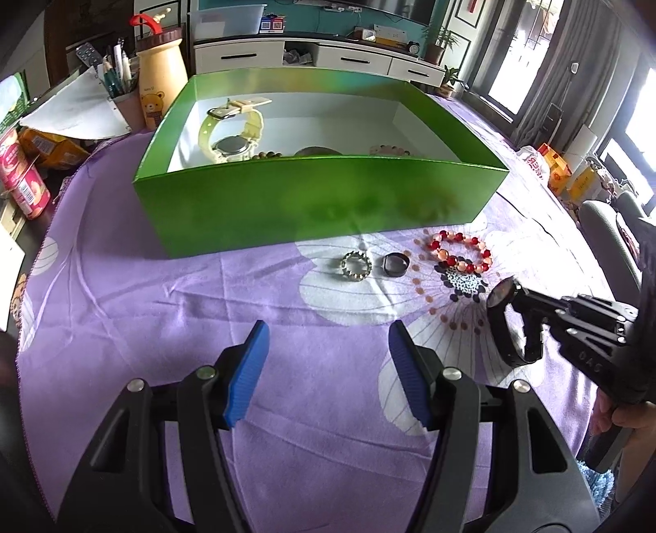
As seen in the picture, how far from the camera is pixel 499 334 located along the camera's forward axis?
15.4 centimetres

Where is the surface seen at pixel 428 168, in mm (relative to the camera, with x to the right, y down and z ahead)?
(66, -60, 148)

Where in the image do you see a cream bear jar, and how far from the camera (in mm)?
(158, 82), 199 mm

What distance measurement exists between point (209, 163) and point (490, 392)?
0.269 metres

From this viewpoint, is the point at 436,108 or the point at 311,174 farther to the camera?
the point at 436,108

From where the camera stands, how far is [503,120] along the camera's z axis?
71.70 inches

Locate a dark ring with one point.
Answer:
(396, 265)

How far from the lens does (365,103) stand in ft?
0.958

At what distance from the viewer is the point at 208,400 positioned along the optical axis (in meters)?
0.061

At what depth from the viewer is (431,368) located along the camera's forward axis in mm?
77

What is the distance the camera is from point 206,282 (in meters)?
0.154

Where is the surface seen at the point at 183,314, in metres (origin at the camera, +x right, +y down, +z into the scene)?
(-0.091, 0.034, 0.138)

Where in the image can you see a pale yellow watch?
(232, 133)

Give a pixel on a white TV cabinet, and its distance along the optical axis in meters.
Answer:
(328, 58), 1.374 meters

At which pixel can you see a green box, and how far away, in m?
(320, 201), 0.153 m

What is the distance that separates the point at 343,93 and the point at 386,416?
0.342 m

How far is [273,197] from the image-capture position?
0.139 metres

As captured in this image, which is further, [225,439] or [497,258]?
[497,258]

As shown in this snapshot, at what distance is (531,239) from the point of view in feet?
0.805

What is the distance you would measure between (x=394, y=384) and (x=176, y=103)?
271 mm

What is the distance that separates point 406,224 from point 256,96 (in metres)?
0.231

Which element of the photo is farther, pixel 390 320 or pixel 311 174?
pixel 390 320

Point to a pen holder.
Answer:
[125,99]
